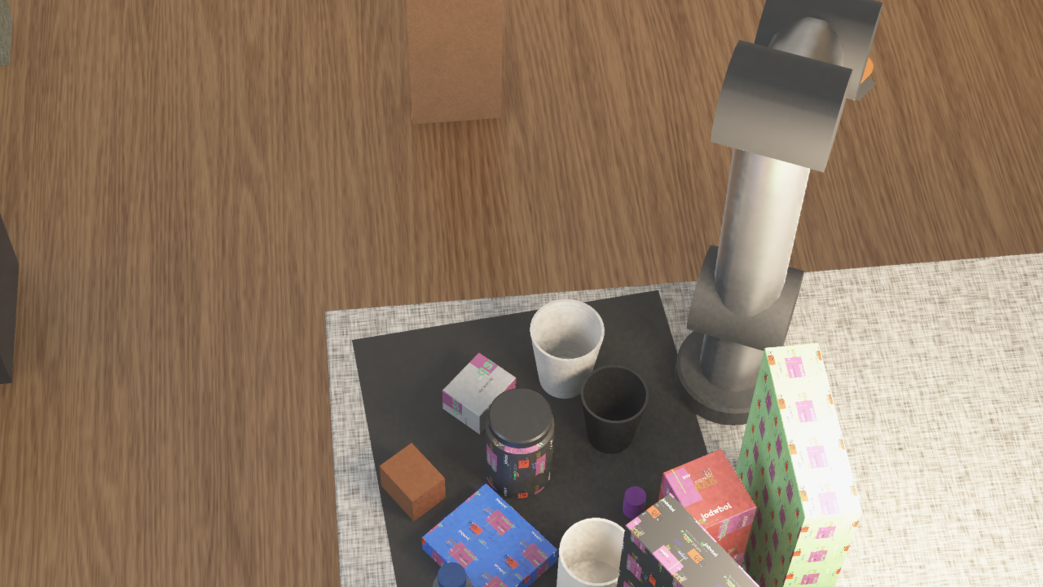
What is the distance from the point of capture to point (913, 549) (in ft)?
6.559

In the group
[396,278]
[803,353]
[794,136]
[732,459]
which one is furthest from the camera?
[396,278]

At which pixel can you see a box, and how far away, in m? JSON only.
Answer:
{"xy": [796, 474], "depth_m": 1.699}

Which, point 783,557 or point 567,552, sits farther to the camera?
point 567,552

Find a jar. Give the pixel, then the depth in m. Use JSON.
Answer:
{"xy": [519, 443], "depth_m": 1.924}

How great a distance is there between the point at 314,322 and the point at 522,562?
129.2 centimetres

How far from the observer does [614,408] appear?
207.9 centimetres

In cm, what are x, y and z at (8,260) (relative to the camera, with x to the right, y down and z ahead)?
(-90.0, -5.8, 313.1)

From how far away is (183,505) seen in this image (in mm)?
2953

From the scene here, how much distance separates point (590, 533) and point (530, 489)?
0.363 ft

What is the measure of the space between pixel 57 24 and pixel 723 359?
2014 mm

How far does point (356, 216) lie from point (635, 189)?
52.2cm

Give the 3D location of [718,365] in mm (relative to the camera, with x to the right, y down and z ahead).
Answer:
(225, 82, 2039)

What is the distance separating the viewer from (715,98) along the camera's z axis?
11.400ft

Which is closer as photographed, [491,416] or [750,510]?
[750,510]

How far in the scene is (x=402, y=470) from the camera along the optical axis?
1.993 meters

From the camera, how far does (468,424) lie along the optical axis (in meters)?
2.073

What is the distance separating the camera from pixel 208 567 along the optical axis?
2890mm

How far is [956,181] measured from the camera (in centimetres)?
336.7
